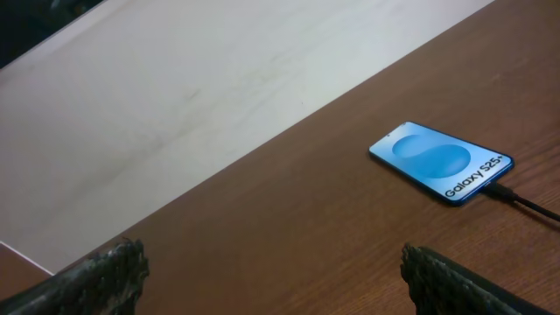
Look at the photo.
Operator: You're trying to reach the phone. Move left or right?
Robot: right
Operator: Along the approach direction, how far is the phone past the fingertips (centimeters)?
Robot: 20.5
